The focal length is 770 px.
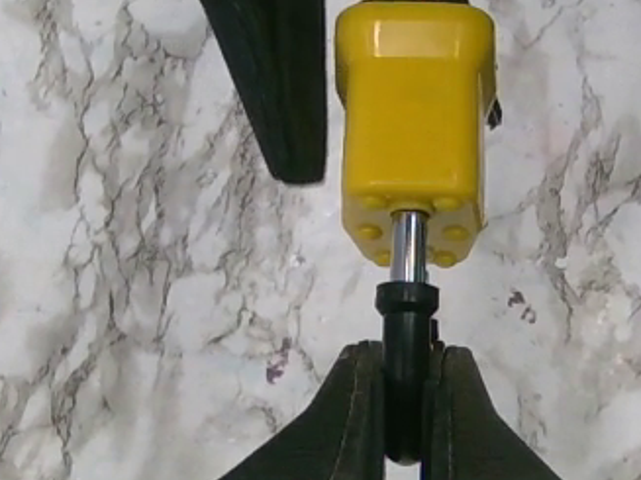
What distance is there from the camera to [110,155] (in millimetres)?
451

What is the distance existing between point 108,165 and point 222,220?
0.071m

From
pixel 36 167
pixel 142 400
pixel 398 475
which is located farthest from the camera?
pixel 36 167

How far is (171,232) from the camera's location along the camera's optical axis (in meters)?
0.436

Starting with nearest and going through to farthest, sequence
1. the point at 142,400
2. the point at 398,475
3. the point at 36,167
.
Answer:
the point at 398,475 → the point at 142,400 → the point at 36,167

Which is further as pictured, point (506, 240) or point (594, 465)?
point (506, 240)

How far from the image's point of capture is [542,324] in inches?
15.98

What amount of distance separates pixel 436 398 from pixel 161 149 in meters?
0.360

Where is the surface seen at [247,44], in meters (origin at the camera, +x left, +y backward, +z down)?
(0.012, -0.135, -0.033)

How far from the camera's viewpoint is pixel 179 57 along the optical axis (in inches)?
18.30

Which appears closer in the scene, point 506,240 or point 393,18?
point 393,18

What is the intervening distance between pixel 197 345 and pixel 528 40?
0.260 metres

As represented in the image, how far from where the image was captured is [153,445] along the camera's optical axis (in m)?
0.405

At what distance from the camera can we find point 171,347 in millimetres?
418

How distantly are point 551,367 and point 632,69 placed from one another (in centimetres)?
18.8

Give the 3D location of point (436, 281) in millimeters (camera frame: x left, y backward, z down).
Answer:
(-64, -417, 23)

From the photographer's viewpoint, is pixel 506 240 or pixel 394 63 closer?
pixel 394 63

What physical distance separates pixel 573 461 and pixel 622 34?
0.257 m

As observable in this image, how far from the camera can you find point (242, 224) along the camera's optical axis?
1.425 ft

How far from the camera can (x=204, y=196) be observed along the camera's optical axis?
0.440m

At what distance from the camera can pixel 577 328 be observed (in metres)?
0.403

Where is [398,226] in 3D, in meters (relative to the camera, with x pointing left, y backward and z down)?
(-0.013, -0.129, -0.002)

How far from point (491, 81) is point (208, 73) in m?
0.344
